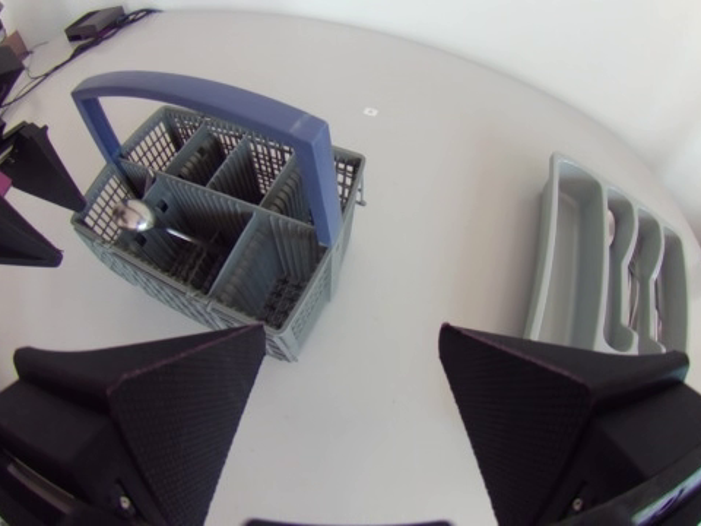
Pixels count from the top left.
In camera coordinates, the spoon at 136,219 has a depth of 8.8 inches.
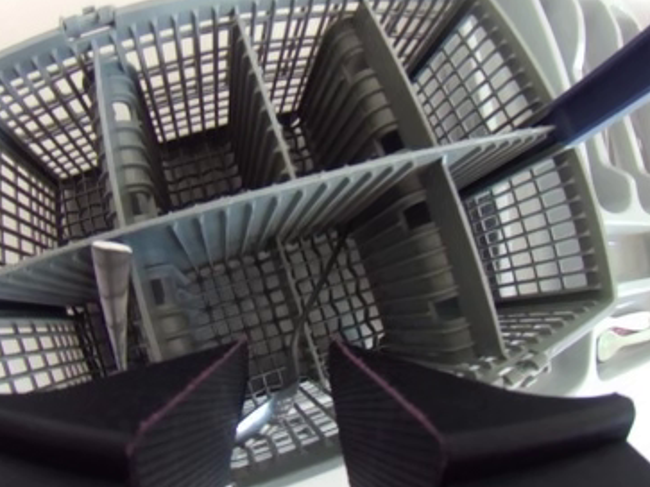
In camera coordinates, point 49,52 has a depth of 4.5 inches.
